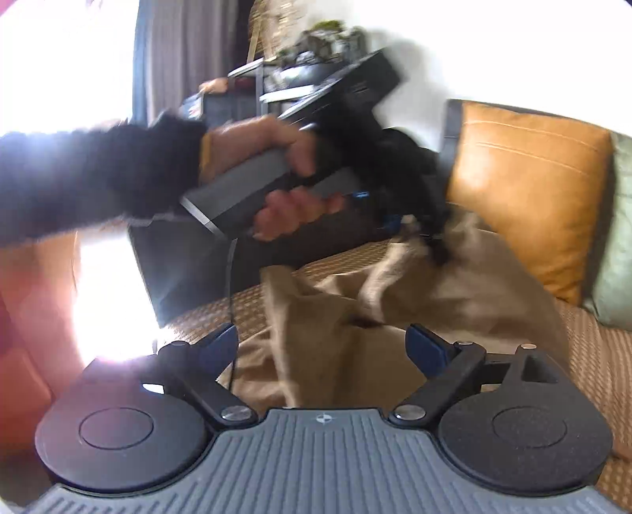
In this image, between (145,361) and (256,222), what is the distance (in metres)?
0.13

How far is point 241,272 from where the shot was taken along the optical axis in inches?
20.43

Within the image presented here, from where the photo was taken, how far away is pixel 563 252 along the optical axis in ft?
1.29

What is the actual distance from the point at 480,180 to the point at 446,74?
1.459 feet

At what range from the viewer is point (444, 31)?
67.4 centimetres

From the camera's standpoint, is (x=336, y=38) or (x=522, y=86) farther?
(x=336, y=38)

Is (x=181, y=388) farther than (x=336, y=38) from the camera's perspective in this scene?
No

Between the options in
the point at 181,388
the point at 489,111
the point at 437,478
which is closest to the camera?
the point at 437,478

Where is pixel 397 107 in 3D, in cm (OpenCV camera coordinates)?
(26.8, -56.0, 92.8)

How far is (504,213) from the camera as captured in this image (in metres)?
0.52

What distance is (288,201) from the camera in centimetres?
18.6

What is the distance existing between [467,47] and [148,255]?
1.00 metres

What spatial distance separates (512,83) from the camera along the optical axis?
0.57 m

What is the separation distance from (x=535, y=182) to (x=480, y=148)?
171 millimetres

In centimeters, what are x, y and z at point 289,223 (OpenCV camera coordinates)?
(-2.2, -2.6, 19.2)

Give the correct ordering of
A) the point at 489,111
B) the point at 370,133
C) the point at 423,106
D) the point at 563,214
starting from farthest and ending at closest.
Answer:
the point at 423,106, the point at 489,111, the point at 563,214, the point at 370,133

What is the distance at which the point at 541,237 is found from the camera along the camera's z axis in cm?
42.7

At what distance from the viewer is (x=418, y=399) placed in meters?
0.06

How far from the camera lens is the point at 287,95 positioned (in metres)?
0.88

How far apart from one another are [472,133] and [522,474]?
0.73 meters

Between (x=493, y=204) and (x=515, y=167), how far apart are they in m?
0.10

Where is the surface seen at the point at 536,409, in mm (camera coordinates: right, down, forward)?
(48, 33, 47)

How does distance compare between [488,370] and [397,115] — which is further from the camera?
[397,115]
